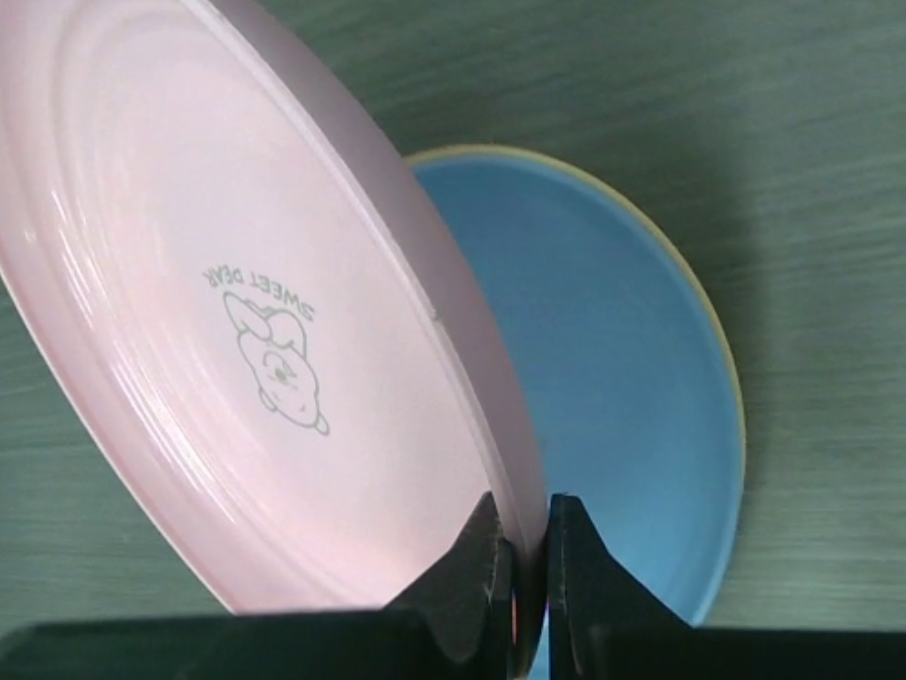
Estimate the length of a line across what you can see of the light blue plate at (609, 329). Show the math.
True size ≈ 14.8 cm
Edge pixels: (526, 152), (714, 595)
Size in the image = √((714 − 526)² + (595 − 152)²) = 481 px
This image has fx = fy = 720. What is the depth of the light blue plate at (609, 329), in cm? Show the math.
Depth = focal length × true size ÷ size in the image = 720 × 14.8 ÷ 481 = 22.2 cm
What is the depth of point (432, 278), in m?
0.103
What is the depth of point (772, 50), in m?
0.218
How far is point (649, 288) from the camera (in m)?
0.227
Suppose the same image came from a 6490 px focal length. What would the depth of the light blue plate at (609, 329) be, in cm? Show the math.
Depth = focal length × true size ÷ size in the image = 6490 × 14.8 ÷ 481 = 199.7 cm
